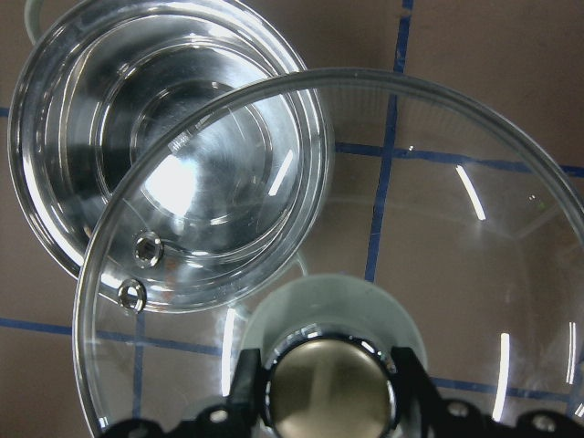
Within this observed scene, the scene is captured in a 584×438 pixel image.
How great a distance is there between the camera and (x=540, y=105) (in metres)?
0.400

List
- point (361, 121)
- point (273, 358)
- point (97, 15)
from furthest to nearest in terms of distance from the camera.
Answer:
point (361, 121) > point (97, 15) > point (273, 358)

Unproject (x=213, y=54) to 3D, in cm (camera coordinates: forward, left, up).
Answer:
(36.4, 7.2, 14.0)

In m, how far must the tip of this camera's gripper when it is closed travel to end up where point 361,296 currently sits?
0.033

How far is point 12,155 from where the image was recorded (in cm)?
31.9

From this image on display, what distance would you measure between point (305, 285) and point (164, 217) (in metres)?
0.246

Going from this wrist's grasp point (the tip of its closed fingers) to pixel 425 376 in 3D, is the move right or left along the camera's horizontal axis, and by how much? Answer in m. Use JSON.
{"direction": "right", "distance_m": 0.029}

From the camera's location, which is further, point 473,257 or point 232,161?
point 473,257

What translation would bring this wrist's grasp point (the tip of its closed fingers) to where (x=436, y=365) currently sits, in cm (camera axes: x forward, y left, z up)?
(29.1, -13.8, -10.0)

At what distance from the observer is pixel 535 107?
1.315 ft

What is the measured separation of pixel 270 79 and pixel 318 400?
13.8 cm

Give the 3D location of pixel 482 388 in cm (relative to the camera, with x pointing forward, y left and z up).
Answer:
(45.1, -19.8, -18.5)

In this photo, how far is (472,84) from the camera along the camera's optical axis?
0.402 m

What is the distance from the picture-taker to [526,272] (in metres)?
0.415

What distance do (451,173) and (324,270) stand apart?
0.527 ft

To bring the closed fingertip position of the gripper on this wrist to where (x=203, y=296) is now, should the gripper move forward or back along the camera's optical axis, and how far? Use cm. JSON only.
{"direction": "forward", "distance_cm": 16.8}

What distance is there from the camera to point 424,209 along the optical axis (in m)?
0.425

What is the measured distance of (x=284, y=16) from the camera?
0.405 meters

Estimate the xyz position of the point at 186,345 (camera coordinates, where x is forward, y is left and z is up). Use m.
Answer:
(0.386, 0.101, -0.118)

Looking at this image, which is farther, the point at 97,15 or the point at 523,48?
the point at 523,48

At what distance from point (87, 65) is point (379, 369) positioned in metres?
0.326

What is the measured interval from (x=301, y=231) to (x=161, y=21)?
7.53 inches

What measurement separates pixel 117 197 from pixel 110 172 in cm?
21.6

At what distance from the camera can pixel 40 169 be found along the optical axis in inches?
13.03

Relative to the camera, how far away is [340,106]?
0.415 m

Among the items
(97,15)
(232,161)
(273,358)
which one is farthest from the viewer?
(232,161)
